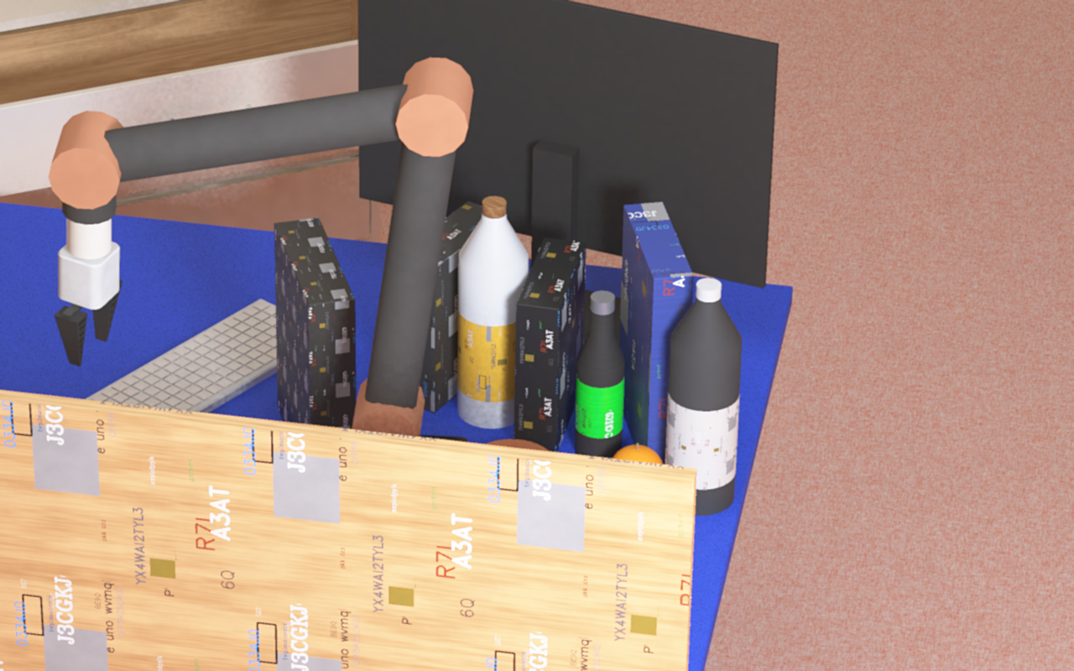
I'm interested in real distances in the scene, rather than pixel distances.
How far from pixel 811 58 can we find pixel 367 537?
3.255 metres

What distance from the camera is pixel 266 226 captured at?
634.7cm

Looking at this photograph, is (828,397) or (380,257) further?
(828,397)

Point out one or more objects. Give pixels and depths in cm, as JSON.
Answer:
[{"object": "bottle", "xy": [705, 397], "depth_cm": 506.1}]

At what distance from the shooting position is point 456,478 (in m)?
4.512

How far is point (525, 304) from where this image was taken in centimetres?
515.3

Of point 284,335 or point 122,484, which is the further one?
point 284,335

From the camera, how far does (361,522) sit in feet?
14.980

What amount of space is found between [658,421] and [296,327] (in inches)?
18.42

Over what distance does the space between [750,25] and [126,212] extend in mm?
1891

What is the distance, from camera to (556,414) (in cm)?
522.8

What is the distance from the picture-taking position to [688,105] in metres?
5.274

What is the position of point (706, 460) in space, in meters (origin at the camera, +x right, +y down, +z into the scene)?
(0.209, 0.155, 5.110)

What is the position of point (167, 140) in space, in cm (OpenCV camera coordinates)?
(-42.6, -22.5, 476.3)

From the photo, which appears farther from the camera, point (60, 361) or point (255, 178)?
point (255, 178)

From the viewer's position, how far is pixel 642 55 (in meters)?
5.264

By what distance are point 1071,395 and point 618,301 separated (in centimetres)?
137.4

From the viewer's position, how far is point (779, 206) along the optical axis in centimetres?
720.2
